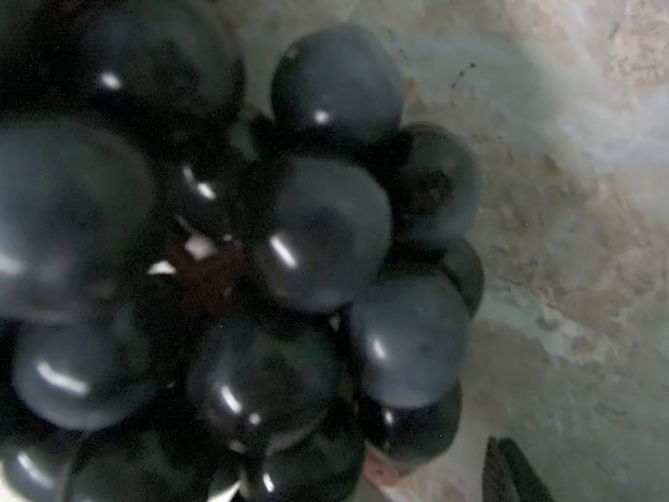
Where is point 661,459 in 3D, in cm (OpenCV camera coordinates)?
(6.2, 3.6, 9.6)

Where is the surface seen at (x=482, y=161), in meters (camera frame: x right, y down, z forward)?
(0.029, -0.016, 0.095)

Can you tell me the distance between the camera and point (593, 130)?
0.300ft

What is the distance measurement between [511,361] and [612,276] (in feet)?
0.080

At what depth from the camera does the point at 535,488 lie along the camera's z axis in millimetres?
83

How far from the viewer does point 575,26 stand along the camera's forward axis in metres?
0.090

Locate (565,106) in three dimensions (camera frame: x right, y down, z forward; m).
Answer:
(0.045, -0.026, 0.092)

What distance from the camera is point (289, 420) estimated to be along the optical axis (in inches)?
2.80

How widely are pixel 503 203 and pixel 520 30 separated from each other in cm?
3.2

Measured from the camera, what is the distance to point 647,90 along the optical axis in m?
0.089

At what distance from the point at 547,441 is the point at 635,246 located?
3.9 cm

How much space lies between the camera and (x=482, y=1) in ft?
0.302

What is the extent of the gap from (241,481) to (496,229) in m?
0.059

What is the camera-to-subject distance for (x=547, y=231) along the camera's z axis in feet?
0.311

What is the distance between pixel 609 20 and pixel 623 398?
0.223 ft

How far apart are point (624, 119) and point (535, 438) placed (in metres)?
0.059

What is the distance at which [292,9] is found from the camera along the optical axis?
98mm

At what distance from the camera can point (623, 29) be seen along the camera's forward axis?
89 mm
